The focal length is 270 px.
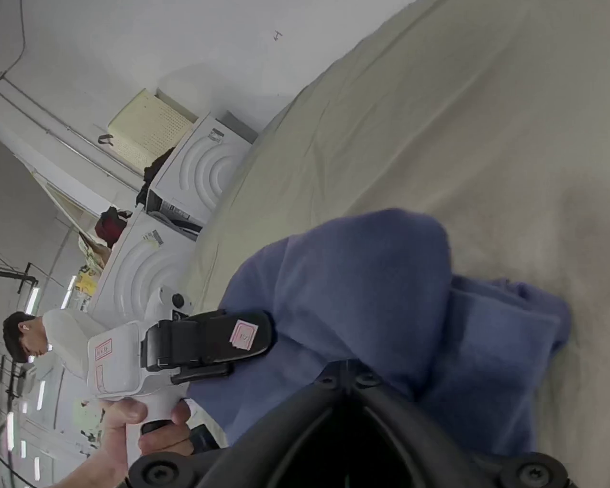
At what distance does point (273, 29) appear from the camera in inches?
36.86

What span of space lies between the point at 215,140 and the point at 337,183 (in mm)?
1309

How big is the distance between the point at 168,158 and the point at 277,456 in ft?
4.693

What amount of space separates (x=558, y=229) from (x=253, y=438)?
0.146 m

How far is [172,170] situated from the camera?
48.23 inches

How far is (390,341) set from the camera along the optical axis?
101 mm

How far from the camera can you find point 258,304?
0.203 m

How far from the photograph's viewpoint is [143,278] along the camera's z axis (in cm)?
108.1

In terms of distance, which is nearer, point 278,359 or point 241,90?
point 278,359

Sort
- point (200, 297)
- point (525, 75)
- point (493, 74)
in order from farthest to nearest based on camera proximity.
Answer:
point (200, 297) → point (493, 74) → point (525, 75)

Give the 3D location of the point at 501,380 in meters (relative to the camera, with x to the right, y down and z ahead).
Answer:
(0.074, 0.053, 0.077)

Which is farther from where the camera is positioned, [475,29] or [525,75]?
[475,29]

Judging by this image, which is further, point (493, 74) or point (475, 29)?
point (475, 29)

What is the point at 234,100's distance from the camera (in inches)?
55.04

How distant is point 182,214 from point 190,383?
3.899 feet

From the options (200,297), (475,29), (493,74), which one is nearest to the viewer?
(493,74)

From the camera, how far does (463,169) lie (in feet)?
0.498

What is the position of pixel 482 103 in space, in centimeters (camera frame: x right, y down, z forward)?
(13.1, -11.0, 15.8)

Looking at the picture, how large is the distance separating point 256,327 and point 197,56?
5.056ft

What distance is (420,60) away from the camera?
10.81 inches

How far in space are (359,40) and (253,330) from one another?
1.108 metres

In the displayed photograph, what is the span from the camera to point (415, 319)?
10.2 centimetres

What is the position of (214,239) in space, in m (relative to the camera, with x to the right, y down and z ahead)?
(-0.266, -0.012, 0.774)
